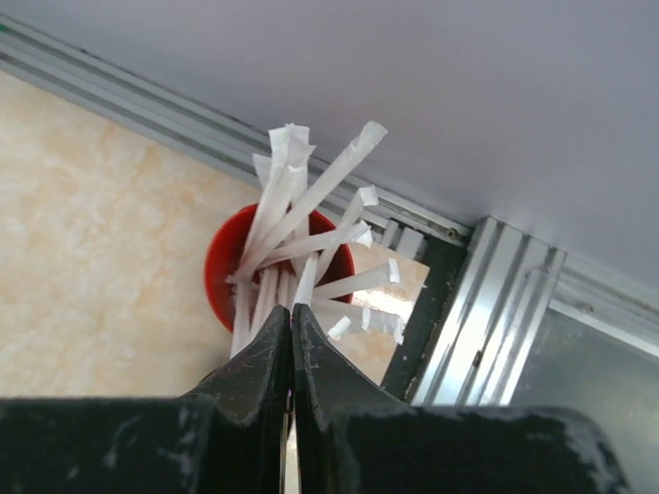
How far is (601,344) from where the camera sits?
468 mm

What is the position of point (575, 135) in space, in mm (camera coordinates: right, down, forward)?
(158, -72, 295)

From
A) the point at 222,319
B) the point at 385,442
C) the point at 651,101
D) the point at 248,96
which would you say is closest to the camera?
the point at 385,442

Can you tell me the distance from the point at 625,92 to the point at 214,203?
0.356 metres

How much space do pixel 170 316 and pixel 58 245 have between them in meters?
0.140

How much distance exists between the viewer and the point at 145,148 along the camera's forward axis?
0.467 m

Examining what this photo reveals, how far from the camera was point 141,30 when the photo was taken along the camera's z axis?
0.401 m

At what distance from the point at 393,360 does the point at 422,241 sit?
133 millimetres

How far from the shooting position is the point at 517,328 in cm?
46.3

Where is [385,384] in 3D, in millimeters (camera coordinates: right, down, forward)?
(56, 139, 453)

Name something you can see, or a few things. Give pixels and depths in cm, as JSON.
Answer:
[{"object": "red cup", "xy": [221, 269], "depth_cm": 31.8}, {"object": "white sticks", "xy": [311, 197], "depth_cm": 26.9}]

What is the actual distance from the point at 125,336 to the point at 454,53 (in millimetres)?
385

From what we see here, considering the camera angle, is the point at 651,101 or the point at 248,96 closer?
the point at 651,101

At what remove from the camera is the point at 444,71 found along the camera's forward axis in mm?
289

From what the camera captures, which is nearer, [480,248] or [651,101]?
[651,101]

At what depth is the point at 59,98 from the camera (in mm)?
469

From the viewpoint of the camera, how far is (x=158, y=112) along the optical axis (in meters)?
0.480

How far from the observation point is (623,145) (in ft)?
0.941
